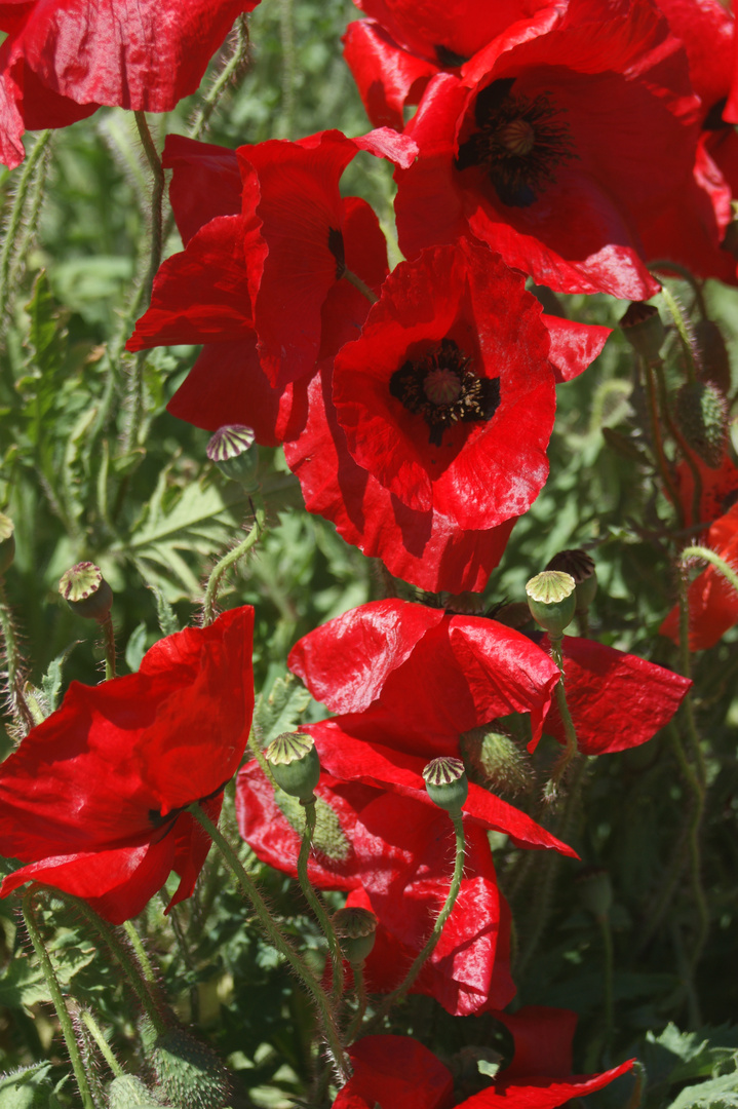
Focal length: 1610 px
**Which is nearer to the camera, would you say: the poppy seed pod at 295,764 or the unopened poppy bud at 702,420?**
The poppy seed pod

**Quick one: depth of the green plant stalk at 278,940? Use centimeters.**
33.5 cm

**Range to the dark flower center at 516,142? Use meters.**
0.394 m

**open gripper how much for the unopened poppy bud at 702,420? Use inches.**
0.5 in

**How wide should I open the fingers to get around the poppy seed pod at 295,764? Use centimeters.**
1.0 cm

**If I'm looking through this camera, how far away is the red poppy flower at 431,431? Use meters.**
0.386 m

